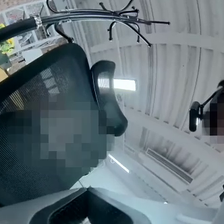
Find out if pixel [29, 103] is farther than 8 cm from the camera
yes
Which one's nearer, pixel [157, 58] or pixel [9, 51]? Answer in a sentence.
For pixel [157, 58] versus pixel [9, 51], closer to the camera is pixel [9, 51].
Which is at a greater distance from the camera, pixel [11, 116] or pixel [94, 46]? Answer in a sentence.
For pixel [11, 116] versus pixel [94, 46], the deeper object is pixel [94, 46].
